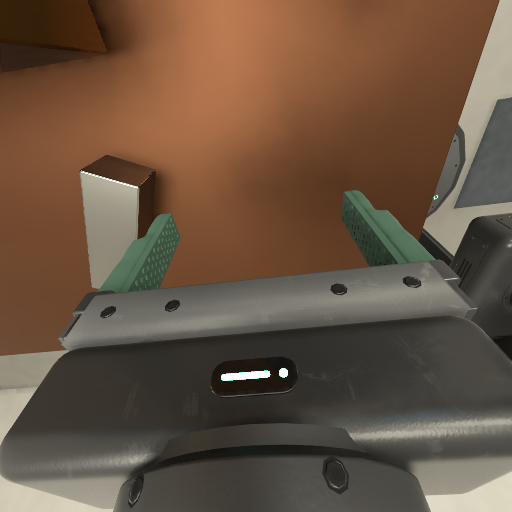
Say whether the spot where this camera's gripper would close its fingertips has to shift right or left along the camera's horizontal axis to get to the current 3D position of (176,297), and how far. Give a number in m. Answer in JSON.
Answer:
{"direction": "left", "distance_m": 0.026}

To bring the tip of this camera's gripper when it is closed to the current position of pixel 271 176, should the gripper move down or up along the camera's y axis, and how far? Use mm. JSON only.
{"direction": "up", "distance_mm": 60}

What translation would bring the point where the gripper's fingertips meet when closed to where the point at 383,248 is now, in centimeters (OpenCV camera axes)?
(5.5, 2.4, -5.6)

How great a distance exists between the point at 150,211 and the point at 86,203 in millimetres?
63

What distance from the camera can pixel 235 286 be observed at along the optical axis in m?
0.078

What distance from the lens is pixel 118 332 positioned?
2.71 inches

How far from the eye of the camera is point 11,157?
0.814 ft

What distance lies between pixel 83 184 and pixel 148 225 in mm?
78

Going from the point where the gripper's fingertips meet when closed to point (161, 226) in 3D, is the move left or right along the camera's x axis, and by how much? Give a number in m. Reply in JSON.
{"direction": "left", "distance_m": 0.058}

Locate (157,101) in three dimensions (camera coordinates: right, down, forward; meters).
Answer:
(-0.090, -0.141, 0.220)

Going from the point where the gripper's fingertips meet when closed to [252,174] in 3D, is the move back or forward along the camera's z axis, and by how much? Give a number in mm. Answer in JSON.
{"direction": "forward", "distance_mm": 100}

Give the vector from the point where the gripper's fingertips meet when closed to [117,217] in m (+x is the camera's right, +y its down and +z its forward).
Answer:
(-0.136, -0.011, 0.074)

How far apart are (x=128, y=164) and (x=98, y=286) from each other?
15.1 centimetres

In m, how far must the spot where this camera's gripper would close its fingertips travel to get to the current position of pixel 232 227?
0.144

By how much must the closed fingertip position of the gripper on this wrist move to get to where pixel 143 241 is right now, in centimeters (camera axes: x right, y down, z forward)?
(-6.2, 1.9, -3.0)

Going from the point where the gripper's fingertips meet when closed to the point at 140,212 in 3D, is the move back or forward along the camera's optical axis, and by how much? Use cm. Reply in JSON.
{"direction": "forward", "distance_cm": 7.8}

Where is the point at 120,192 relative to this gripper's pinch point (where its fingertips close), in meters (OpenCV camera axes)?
(-0.124, -0.031, 0.059)

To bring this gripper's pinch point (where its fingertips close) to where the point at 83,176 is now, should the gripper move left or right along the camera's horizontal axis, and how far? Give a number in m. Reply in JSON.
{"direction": "left", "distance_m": 0.151}

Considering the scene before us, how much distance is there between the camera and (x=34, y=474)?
47mm

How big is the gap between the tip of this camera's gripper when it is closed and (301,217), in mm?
145
